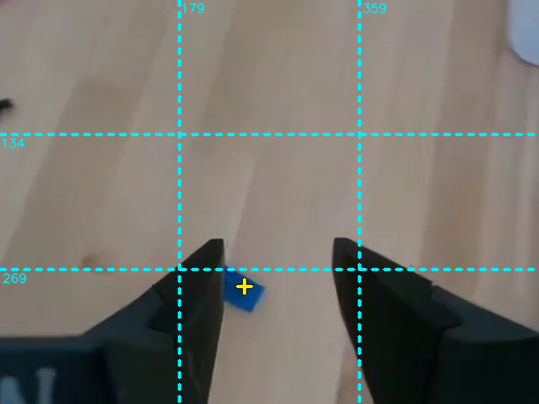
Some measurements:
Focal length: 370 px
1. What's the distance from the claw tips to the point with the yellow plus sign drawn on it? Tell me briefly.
The point with the yellow plus sign drawn on it is 5.8in away.
